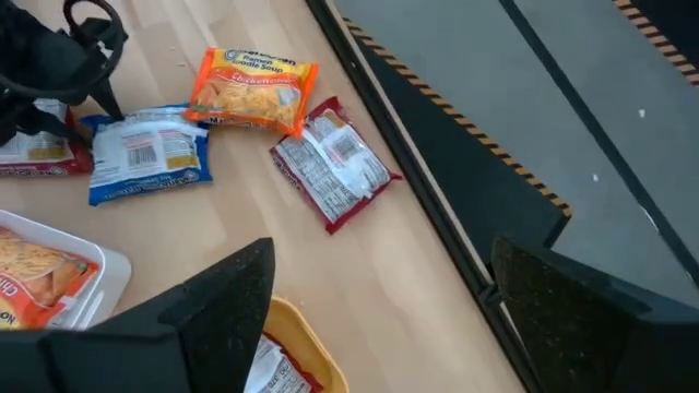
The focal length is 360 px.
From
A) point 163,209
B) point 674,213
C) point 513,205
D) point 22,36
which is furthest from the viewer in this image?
point 674,213

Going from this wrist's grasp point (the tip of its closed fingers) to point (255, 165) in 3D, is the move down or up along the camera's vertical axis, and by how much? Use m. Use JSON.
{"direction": "up", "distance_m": 0.057}

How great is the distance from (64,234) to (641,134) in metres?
2.089

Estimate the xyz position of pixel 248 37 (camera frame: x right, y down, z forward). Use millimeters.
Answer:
(-142, -224, 505)

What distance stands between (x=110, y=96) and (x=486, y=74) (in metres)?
1.528

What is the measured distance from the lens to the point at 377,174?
44.1 cm

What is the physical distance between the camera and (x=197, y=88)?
17.53 inches

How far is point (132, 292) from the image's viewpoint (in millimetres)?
404

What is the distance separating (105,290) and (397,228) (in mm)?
332

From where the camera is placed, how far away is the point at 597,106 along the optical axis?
5.328ft

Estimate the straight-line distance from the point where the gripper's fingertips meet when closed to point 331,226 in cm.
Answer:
32.7

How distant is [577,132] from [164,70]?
1.679m

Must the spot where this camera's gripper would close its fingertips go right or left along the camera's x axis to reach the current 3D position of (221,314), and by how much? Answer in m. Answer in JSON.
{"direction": "left", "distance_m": 0.037}

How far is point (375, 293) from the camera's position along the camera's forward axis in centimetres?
44.3

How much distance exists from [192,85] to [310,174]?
20.7cm

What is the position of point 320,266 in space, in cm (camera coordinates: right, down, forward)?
(-3.4, 8.9, 44.1)

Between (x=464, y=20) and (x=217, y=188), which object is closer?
(x=217, y=188)

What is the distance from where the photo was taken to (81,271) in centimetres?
37.3

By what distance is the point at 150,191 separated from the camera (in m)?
0.431

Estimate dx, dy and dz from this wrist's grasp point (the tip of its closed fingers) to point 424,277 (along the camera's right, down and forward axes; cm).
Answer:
(8.7, 8.7, 34.7)

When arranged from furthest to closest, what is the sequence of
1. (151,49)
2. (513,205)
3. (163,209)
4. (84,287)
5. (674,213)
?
(674,213) > (513,205) > (151,49) > (163,209) > (84,287)

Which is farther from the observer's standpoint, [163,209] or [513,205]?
[513,205]

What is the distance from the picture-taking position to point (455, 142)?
1.418 m

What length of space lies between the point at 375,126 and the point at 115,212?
34.5 centimetres

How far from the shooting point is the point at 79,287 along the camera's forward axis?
373 millimetres

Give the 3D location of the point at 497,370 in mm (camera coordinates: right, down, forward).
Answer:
(187, 219, 441)
